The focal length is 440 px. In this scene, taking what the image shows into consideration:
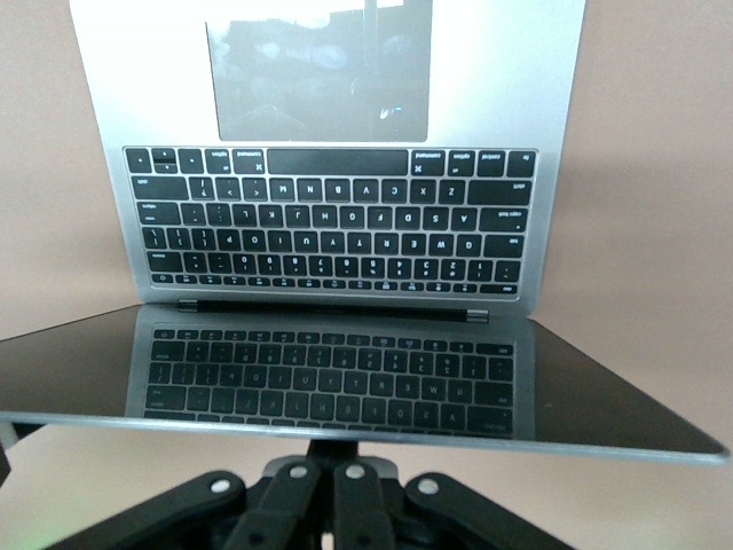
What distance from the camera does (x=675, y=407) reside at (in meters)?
0.352

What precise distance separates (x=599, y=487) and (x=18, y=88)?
1.793ft

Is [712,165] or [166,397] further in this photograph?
[712,165]

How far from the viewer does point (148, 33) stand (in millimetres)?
270

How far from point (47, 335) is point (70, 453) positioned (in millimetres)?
268

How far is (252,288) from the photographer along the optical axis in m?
0.333

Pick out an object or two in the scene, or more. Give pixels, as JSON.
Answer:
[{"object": "dark glass screen", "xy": [344, 384]}]

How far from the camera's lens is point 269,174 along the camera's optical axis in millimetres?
298

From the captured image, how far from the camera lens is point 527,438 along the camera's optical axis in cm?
12.9

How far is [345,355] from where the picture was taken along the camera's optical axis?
0.211 m

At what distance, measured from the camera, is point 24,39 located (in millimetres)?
282

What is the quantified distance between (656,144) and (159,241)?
13.55 inches

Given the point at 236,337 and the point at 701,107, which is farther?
the point at 701,107

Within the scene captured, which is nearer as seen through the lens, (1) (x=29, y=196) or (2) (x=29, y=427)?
(2) (x=29, y=427)

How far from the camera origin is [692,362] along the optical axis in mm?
336

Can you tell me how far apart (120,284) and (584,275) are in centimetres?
35.1

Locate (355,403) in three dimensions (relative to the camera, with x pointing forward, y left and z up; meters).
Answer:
(0.156, 0.005, -0.045)

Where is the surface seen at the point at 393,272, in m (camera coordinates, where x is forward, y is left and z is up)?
(0.318, -0.017, 0.003)
